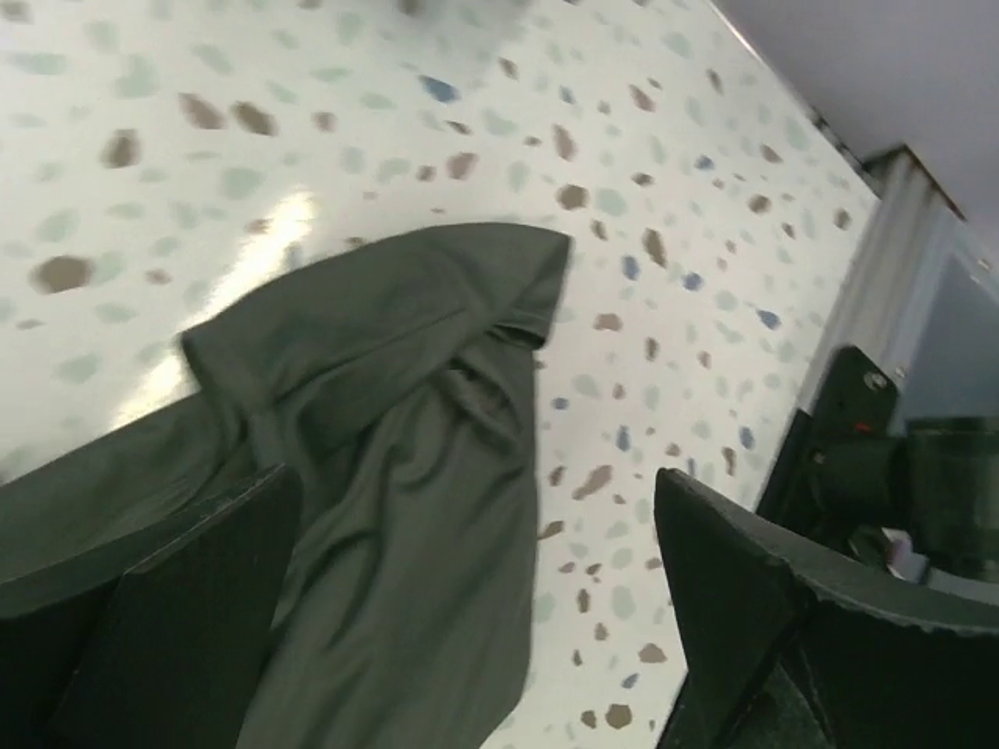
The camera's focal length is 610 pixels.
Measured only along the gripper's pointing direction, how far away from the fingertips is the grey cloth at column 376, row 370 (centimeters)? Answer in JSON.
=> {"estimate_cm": 11.9}
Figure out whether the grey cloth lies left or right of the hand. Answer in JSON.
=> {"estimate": "left"}
